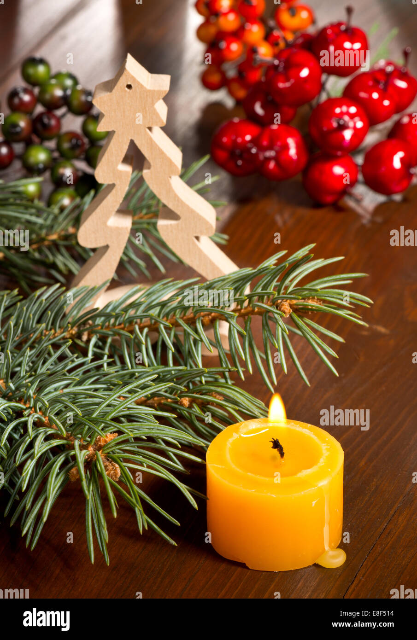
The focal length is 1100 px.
Distance, the wooden christmas tree ornament at (159, 172) to the red berry at (341, 47) in centimetres? No need to be exact. Format: JSON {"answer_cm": 13}
Measure the width of the lit candle at (275, 492) from the image. Report lengths in centimetres. No need to be exact. Format: JSON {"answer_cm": 4}
What's the minimum gripper opening that fits around the red berry at (341, 47) in centimetres? No need to be exact. Format: JSON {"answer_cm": 2}
